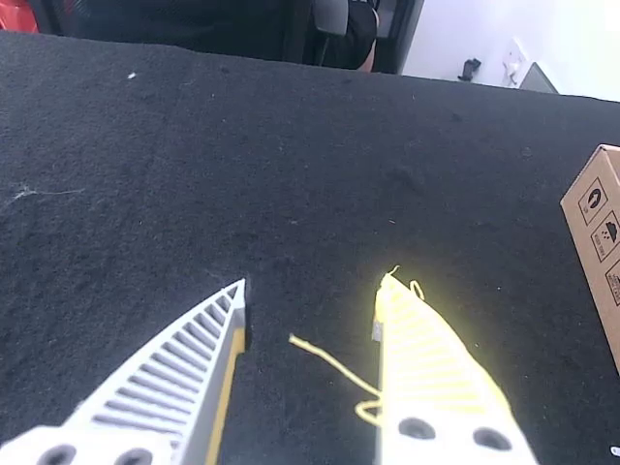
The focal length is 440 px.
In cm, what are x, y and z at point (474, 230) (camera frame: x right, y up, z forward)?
(12.1, -0.2, 30.2)

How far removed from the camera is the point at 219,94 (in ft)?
1.278

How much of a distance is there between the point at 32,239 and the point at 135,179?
74 mm

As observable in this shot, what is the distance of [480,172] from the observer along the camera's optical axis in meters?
0.347

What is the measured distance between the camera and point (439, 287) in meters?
0.266

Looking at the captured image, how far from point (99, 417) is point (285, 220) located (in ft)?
0.716

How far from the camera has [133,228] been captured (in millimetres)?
275

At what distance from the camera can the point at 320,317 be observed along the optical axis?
24.3 centimetres

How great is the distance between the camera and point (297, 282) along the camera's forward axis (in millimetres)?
258

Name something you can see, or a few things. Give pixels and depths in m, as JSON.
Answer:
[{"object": "cardboard box", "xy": [601, 228], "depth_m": 0.282}]

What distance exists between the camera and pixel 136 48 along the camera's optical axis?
0.432 meters

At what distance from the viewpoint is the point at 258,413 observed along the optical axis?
20.5 centimetres

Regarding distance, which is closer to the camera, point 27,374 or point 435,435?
point 435,435

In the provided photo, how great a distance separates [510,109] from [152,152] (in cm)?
32.4

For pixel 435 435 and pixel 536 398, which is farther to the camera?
pixel 536 398

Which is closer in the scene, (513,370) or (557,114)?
(513,370)

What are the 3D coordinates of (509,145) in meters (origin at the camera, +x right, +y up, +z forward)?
(0.181, 0.069, 0.377)

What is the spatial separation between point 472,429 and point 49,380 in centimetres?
19.8
